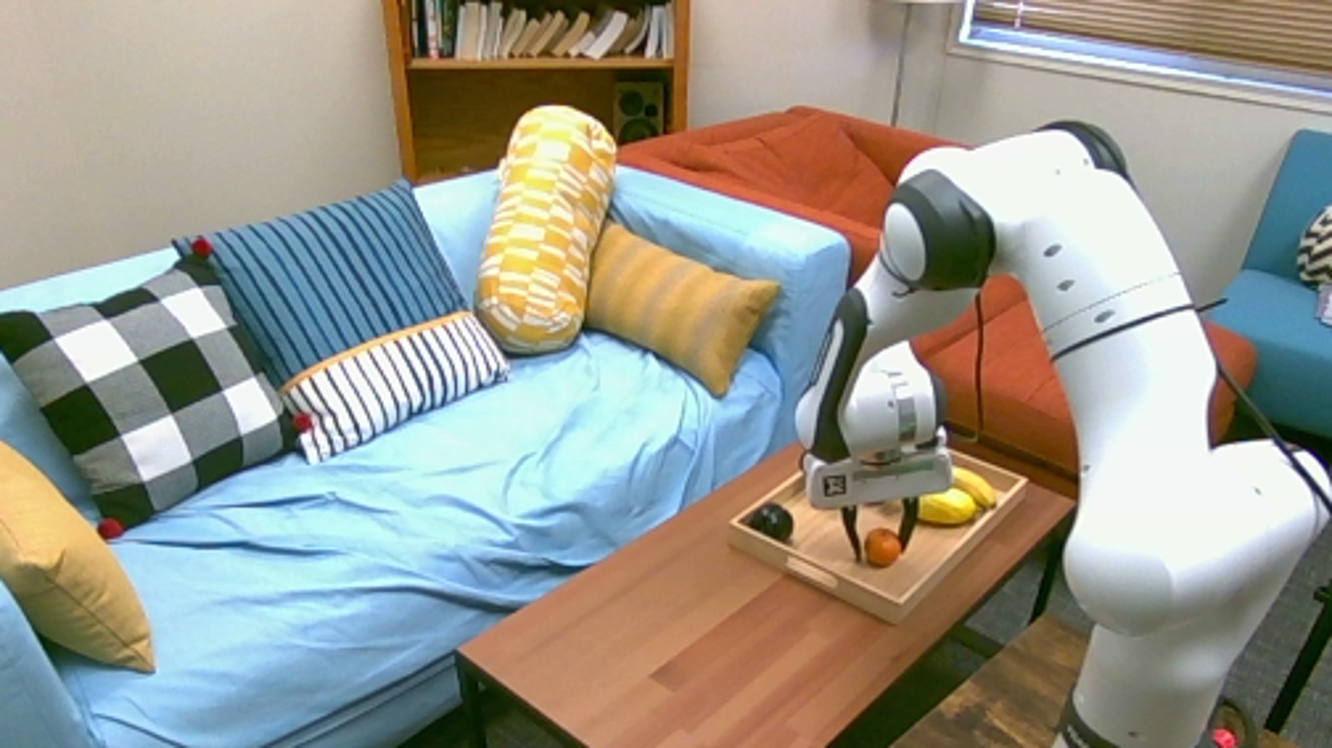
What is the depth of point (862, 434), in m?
1.23
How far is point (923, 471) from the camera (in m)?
1.41
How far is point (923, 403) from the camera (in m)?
1.24
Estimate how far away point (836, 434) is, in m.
1.22
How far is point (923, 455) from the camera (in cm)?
138.9
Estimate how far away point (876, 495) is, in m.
1.43
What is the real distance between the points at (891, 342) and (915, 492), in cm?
36.3
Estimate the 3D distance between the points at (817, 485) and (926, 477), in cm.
14.6
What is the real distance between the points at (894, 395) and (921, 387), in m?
0.03
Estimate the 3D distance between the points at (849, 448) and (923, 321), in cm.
19.6
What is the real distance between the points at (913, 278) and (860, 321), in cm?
7.7
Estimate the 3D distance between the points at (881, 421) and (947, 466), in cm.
21.3
